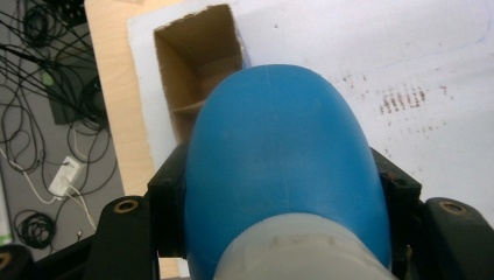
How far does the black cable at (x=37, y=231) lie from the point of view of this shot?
The black cable at (x=37, y=231) sits about 132.7 cm away.

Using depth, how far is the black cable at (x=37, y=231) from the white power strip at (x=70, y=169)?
My estimate is 40.0 cm.

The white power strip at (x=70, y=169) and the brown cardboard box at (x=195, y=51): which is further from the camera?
That would be the white power strip.

